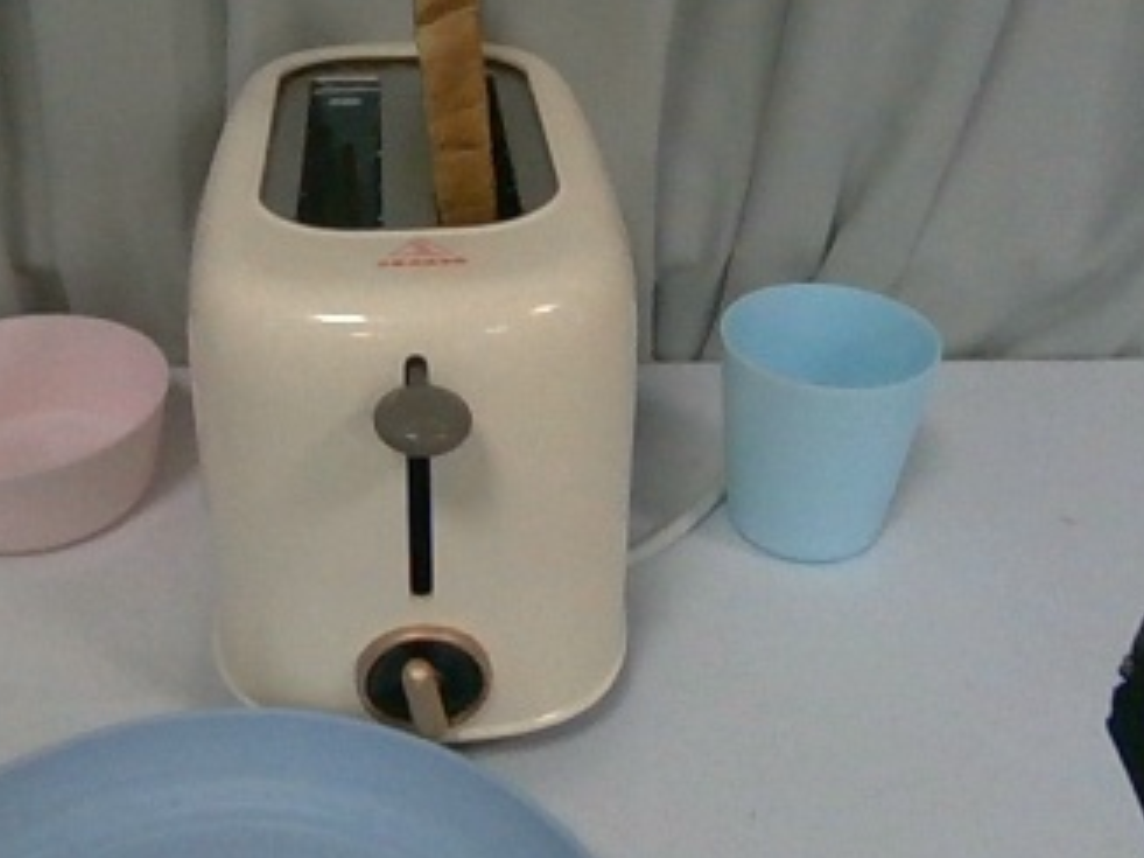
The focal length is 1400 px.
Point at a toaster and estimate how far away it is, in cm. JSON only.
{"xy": [414, 386], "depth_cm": 35.1}
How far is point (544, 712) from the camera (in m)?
0.419
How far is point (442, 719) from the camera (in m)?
0.399
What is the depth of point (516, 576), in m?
0.392
